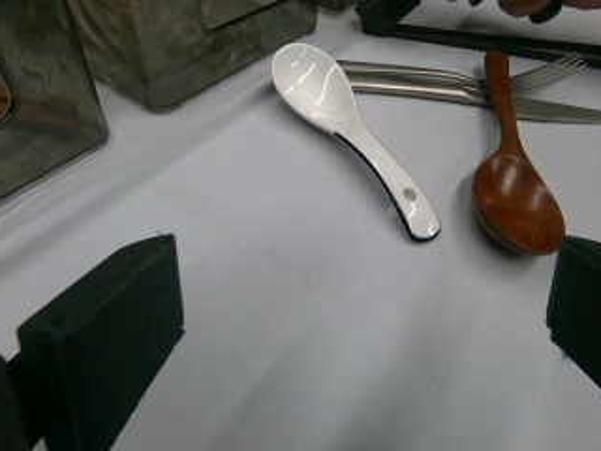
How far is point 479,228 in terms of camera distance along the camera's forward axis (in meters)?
0.181

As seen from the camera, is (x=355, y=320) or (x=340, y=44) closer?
(x=355, y=320)

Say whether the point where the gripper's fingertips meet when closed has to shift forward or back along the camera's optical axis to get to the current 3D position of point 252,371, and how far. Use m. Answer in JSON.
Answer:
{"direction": "forward", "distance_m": 0.021}

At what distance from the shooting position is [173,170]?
0.625 feet

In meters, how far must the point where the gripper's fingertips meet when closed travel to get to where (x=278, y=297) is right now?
0.050

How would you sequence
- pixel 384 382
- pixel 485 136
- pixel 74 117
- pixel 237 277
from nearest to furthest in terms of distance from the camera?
pixel 384 382
pixel 237 277
pixel 74 117
pixel 485 136

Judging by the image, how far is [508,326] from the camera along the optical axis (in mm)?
150

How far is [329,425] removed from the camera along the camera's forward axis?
124 millimetres

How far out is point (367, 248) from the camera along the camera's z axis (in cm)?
16.9

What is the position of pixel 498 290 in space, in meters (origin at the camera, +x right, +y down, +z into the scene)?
(0.080, 0.026, 0.160)

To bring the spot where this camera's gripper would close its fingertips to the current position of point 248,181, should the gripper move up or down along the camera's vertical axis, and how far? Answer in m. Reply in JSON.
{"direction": "up", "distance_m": 0.028}

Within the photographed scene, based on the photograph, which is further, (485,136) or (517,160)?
(485,136)

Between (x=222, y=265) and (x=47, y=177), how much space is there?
3.50 inches

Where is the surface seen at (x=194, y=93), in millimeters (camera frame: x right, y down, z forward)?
(-57, -72, 226)

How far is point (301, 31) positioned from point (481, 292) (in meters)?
0.213

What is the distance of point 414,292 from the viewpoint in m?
0.157

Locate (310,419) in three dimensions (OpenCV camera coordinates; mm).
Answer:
(3, 60, 125)

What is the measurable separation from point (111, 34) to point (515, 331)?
0.220 m

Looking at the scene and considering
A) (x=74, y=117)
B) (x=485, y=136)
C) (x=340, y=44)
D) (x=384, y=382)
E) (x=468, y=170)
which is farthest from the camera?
(x=340, y=44)

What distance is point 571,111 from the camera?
24.8cm

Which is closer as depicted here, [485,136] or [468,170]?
[468,170]

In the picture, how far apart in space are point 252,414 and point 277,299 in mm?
40

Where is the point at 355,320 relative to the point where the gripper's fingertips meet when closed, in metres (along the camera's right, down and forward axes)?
(0.003, 0.027, 0.035)

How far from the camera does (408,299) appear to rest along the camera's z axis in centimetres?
15.5

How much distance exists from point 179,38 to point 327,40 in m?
0.125

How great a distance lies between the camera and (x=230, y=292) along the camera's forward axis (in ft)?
0.498

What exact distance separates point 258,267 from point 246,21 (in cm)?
15.0
